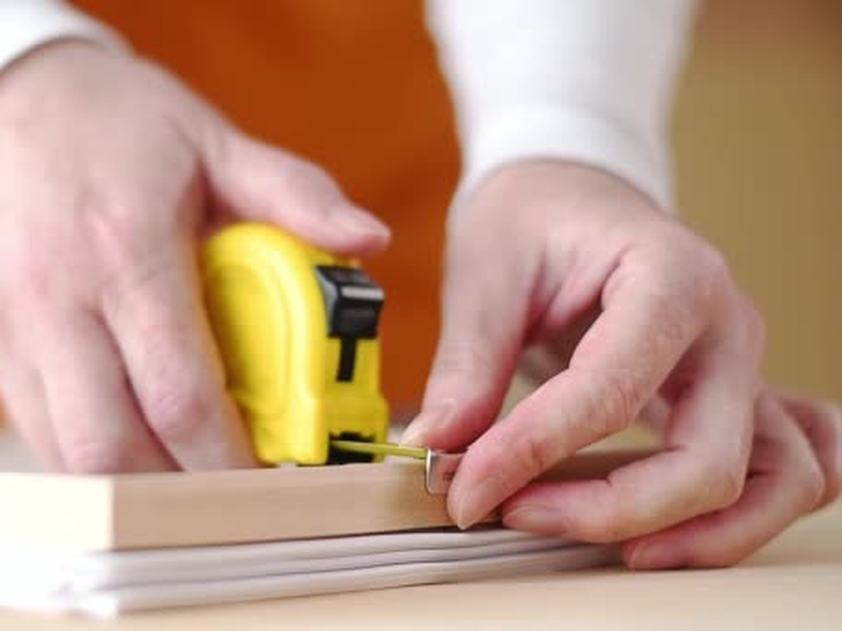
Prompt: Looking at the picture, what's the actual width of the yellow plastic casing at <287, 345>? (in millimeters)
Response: Just about 38mm.

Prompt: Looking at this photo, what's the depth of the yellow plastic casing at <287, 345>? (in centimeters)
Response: 53.9cm, roughly.

